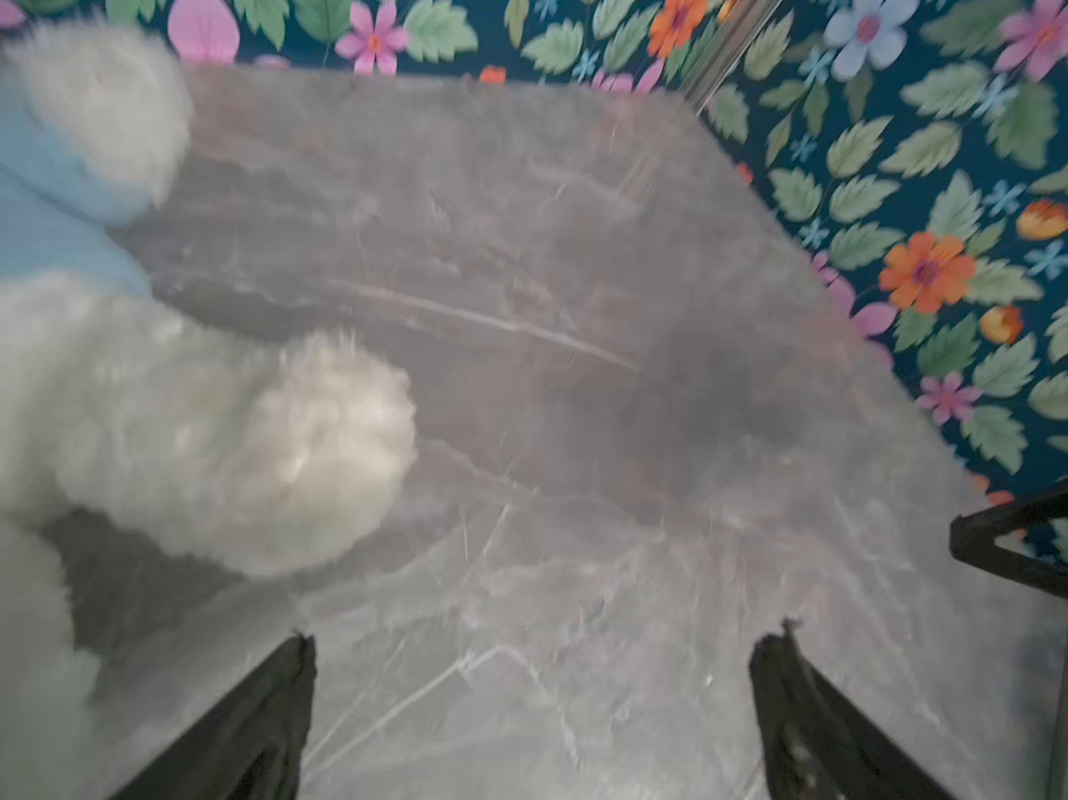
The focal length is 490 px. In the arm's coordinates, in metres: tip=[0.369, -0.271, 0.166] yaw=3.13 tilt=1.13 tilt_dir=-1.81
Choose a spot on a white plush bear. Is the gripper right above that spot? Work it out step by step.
White plush bear: at (55, 395)
Going straight down, the gripper lands at: (393, 709)
Offset right in the picture: about -0.125 m
Offset up in the picture: about 0.067 m
Picture right, in the arm's axes = (cos(yaw), sin(yaw)) = (cos(3.13), sin(3.13)) = (-1.000, 0.012)
Picture up, in the arm's axes = (-sin(yaw), cos(yaw)) = (-0.012, -1.000)
Move = offset right * picture right + offset up * picture up = -0.125 * (-1.000, 0.012) + 0.067 * (-0.012, -1.000) = (0.124, -0.069) m
Goal = tip + move = (0.369, -0.271) + (0.124, -0.069) = (0.493, -0.340) m
Distance to move = sqrt(0.124^2 + (-0.069)^2) = 0.142 m
Lined up (within 0.02 m)? 0.142 >= 0.02, so no
